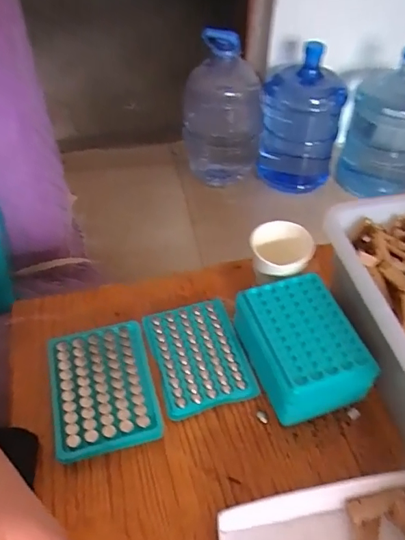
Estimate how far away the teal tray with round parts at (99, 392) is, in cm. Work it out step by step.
Edge pixels: (81, 331), (110, 452)
Actual size ≈ 12.3 cm
Size in pixels = √((110 − 81)² + (452 − 331)²) = 124 px
Focal length ≈ 470 px
Depth = focal length × actual size / size in pixels = 470 × 12.3 / 124 = 46.6 cm
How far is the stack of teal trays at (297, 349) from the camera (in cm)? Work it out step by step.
Edge pixels: (270, 282), (334, 411)
Actual size ≈ 14.8 cm
Size in pixels = √((334 − 270)² + (411 − 282)²) = 144 px
Depth = focal length × actual size / size in pixels = 470 × 14.8 / 144 = 48.3 cm
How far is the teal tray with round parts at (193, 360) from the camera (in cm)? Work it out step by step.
Edge pixels: (183, 306), (215, 407)
Actual size ≈ 11.4 cm
Size in pixels = √((215 − 183)² + (407 − 306)²) = 106 px
Depth = focal length × actual size / size in pixels = 470 × 11.4 / 106 = 50.5 cm
